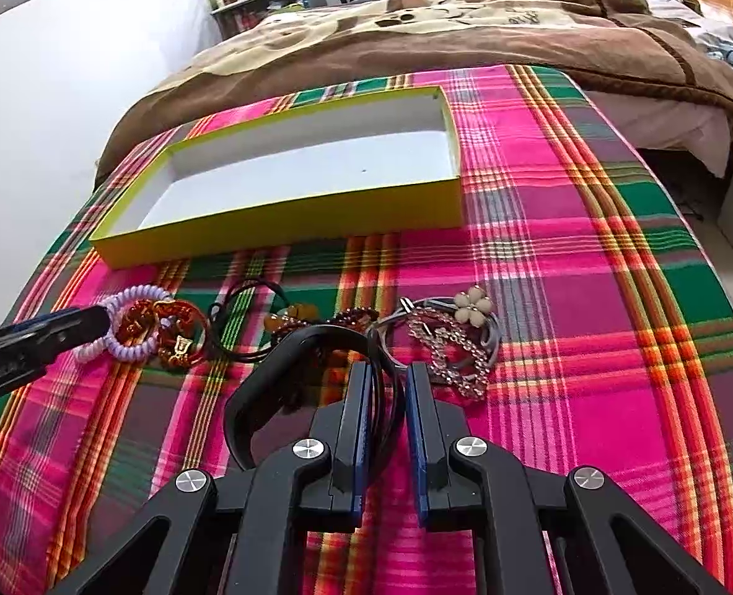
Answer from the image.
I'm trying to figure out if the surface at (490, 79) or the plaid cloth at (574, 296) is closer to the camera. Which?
The plaid cloth at (574, 296).
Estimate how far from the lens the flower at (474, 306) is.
Approx. 15.4cm.
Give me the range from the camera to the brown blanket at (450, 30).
Approx. 74.1cm.
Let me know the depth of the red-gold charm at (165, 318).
Approx. 19.1cm.
